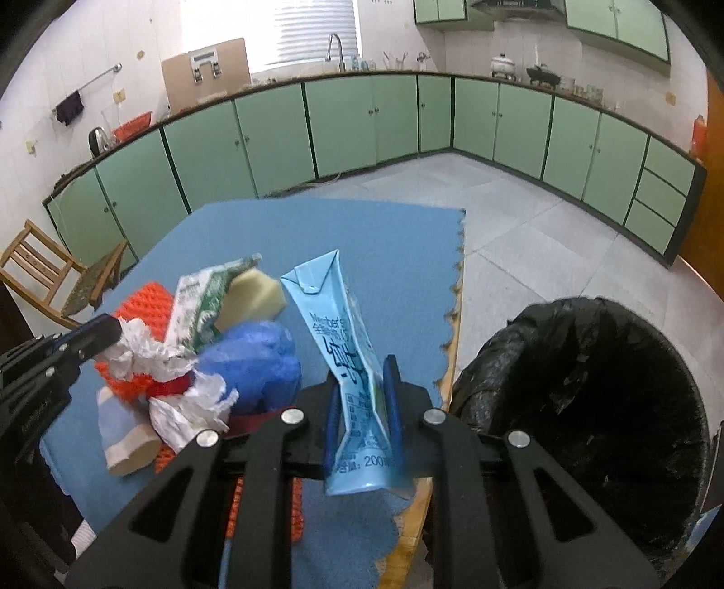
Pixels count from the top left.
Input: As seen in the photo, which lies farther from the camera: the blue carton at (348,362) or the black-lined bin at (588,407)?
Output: That's the black-lined bin.
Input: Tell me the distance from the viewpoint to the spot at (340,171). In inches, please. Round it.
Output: Close to 69 inches.
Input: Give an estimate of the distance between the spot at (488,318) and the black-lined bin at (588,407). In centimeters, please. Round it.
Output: roughly 64 centimeters
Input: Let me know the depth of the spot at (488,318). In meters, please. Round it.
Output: Its depth is about 0.87 meters.
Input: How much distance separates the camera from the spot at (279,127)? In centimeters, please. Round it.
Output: 135 centimeters from the camera.
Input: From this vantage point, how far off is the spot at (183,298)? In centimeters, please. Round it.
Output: Roughly 20 centimeters.
